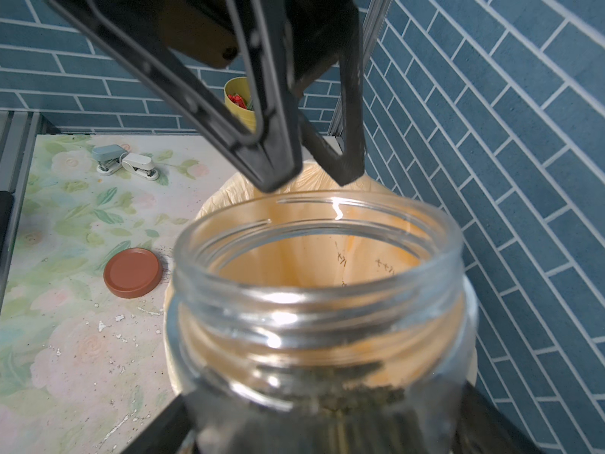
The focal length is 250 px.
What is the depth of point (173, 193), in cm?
55.1
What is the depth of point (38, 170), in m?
0.490
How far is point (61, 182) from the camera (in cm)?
49.1
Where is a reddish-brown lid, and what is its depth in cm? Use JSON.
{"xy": [133, 270], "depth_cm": 44.2}
